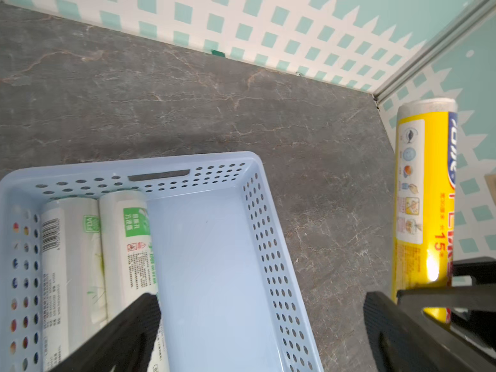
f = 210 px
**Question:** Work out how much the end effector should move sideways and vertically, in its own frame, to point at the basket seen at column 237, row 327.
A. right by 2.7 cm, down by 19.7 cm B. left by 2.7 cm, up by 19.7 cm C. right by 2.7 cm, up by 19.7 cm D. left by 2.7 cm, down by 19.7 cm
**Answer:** D. left by 2.7 cm, down by 19.7 cm

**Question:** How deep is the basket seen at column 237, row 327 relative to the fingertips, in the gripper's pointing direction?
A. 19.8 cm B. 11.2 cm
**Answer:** B. 11.2 cm

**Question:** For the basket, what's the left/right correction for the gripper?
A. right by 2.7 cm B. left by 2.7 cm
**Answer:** B. left by 2.7 cm

